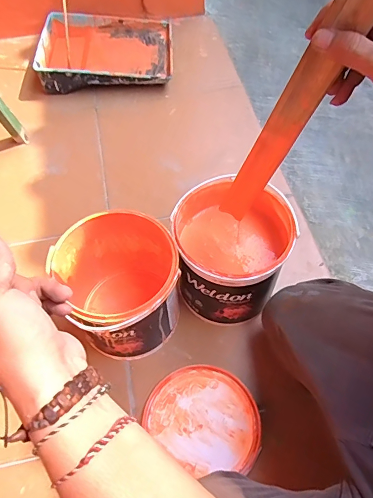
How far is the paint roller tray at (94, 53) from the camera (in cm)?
107.2
